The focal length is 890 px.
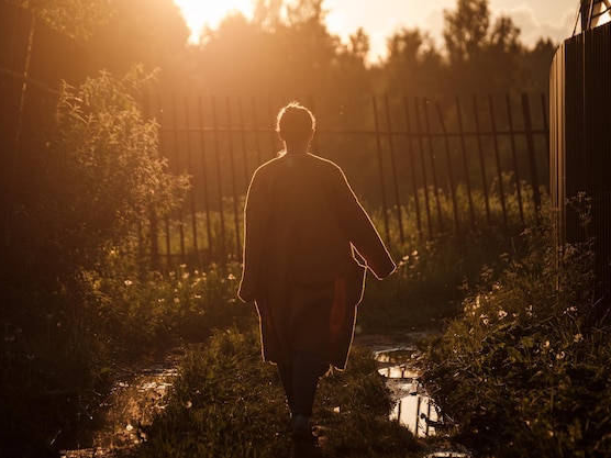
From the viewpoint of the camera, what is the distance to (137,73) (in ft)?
30.0

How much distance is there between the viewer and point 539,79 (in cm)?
4930

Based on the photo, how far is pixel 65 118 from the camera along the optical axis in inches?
309

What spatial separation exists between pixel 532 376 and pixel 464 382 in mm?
573

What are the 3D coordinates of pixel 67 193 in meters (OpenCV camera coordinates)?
(-2.05, -0.30, 7.67)

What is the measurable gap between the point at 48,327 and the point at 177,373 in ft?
3.58

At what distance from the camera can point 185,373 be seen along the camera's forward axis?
619cm

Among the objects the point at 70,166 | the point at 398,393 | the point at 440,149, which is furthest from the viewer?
the point at 440,149

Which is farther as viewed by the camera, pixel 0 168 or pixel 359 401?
pixel 0 168

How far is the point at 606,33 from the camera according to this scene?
20.1 ft

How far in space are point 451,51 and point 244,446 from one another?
39.1 meters

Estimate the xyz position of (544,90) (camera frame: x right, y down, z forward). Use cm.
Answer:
(1144, -663, 4279)

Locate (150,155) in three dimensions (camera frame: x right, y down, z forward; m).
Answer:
(-1.55, -0.73, 8.86)

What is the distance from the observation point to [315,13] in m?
44.4

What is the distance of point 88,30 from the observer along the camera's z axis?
1092 cm

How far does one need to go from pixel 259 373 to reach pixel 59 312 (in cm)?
200

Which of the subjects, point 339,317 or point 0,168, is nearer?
point 339,317

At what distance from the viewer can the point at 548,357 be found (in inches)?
204

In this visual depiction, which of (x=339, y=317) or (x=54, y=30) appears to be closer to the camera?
(x=339, y=317)

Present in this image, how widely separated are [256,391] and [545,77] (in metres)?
44.5

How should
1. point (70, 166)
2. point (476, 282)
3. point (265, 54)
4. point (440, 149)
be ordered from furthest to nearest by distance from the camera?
point (265, 54) → point (440, 149) → point (476, 282) → point (70, 166)

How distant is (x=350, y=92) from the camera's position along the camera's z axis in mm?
39180

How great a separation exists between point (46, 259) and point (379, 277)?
3400 millimetres
